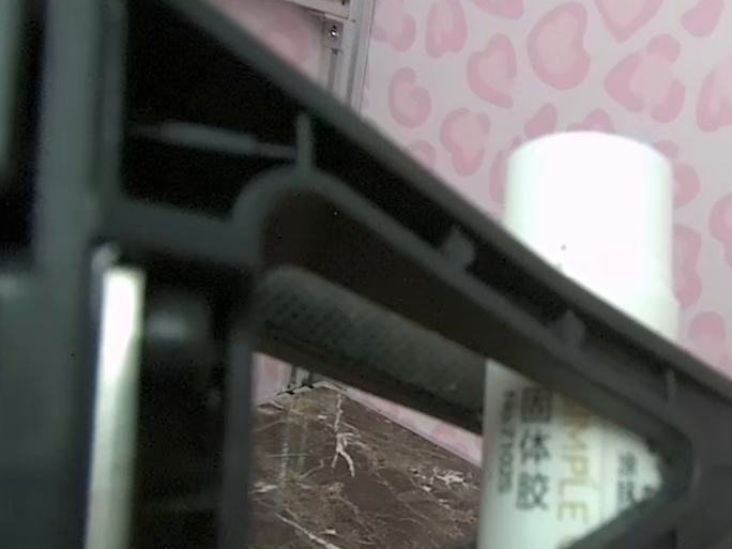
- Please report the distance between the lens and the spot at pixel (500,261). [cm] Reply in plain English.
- From the lens, the spot at pixel (500,261) is about 6.8 centimeters away.
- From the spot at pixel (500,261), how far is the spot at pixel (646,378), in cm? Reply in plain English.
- The direct distance between the spot at pixel (500,261) and the spot at pixel (646,378) works out to 2.4 centimeters.
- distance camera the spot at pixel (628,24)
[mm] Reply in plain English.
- From the viewpoint of this photo, the spot at pixel (628,24) is 632 millimeters away.
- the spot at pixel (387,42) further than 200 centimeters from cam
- no
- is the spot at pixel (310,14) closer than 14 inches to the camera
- no
